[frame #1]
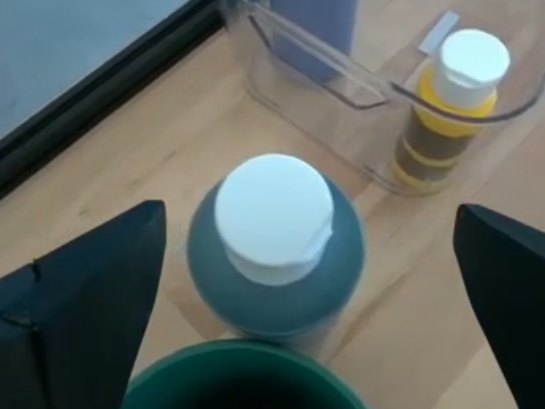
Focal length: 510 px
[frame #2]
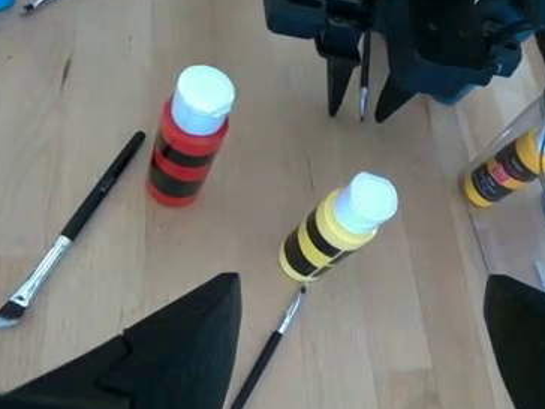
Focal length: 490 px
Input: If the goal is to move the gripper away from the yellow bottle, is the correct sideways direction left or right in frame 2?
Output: Left
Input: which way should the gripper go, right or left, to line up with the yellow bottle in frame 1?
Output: Right
